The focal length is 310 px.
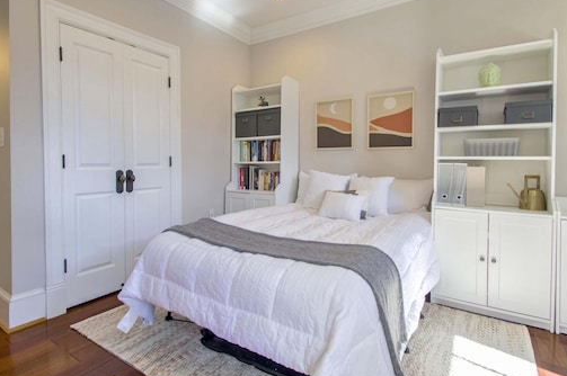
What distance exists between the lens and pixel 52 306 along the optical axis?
2.24m

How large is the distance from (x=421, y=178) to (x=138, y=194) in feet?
8.74

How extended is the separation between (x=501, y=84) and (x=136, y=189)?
324 centimetres

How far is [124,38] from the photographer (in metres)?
2.59

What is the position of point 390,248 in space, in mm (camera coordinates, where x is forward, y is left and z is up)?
(1797, -592, -332)

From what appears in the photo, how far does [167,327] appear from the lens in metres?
2.14

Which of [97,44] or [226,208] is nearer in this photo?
[97,44]

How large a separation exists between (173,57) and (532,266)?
3449 millimetres

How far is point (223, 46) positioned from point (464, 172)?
2.87 meters

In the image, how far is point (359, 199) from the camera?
8.53 feet

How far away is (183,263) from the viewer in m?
1.70

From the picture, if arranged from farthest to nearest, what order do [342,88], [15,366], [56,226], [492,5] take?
[342,88]
[492,5]
[56,226]
[15,366]

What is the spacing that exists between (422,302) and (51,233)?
2.60 metres

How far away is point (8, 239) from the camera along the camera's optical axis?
2.08 meters

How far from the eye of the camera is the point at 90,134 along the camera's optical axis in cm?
241

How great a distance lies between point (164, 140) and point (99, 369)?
1964 mm

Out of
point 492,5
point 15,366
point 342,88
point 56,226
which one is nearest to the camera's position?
point 15,366

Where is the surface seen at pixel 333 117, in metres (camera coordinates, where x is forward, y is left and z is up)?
(3.54, -0.55, 0.80)

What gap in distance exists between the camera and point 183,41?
3141mm

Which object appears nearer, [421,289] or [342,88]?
[421,289]

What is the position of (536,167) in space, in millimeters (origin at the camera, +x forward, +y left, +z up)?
(2613, -2010, 173)

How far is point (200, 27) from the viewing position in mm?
3321

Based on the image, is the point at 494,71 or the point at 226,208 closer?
the point at 494,71
